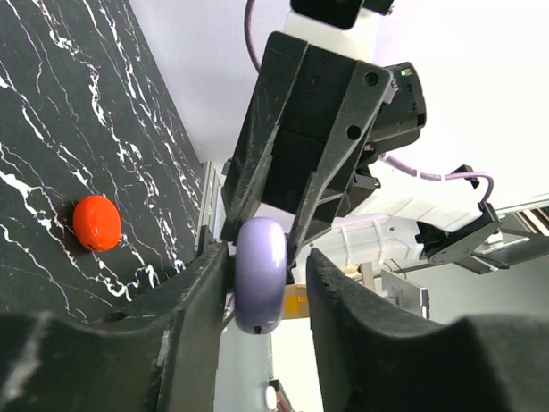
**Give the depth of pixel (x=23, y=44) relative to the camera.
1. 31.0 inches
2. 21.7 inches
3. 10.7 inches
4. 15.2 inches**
3

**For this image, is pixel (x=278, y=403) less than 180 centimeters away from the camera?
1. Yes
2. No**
1

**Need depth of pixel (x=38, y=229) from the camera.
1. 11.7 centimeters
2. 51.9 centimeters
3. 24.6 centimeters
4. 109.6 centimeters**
3

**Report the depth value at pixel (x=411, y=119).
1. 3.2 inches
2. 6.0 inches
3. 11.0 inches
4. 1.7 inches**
3

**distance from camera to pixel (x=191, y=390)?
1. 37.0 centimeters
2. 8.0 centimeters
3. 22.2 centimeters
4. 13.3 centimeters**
2

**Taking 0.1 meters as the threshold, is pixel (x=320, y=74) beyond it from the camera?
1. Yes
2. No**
1

